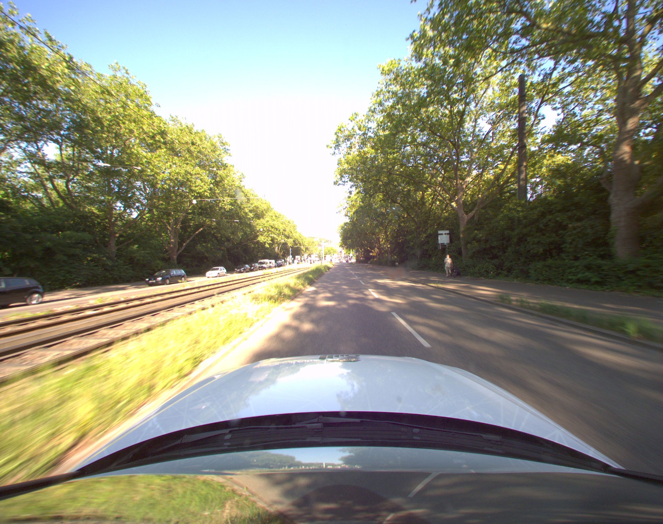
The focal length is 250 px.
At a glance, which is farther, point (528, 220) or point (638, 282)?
point (528, 220)

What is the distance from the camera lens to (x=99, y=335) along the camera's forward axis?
553cm

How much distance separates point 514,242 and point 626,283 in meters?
6.07

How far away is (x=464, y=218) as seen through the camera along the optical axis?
19918 mm

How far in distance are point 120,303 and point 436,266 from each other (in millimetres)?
23688

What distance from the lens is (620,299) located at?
725cm

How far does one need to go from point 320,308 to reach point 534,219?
11.5 meters

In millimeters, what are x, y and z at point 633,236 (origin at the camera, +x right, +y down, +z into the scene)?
(10240, -805, 8546)

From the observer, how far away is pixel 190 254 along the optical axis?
1570 inches

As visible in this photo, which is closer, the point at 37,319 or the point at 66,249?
the point at 37,319

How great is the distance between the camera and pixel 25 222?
17954 mm

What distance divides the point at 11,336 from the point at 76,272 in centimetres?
2045

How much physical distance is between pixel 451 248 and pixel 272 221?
1675 inches

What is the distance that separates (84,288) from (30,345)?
74.7 feet

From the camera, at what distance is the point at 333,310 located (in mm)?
7564

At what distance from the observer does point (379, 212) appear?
141 feet

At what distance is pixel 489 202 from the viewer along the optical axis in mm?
20711

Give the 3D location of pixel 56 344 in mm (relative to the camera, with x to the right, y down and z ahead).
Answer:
(-5603, 1656, 4978)

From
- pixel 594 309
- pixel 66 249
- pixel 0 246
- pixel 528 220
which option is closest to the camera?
pixel 594 309

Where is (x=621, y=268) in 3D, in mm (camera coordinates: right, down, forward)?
(9659, 260, 8394)

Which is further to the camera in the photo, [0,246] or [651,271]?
[0,246]

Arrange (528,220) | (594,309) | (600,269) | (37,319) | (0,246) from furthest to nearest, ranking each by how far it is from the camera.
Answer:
(0,246), (528,220), (600,269), (37,319), (594,309)

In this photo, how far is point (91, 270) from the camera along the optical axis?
22.4 meters
